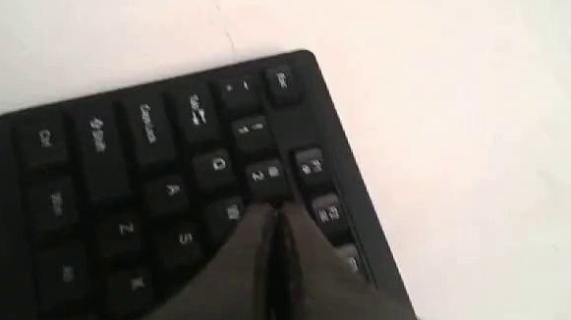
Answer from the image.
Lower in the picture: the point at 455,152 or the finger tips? the finger tips
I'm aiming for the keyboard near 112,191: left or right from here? left
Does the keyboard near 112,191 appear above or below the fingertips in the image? above
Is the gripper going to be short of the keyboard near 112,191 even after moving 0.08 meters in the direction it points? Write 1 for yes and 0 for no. 0
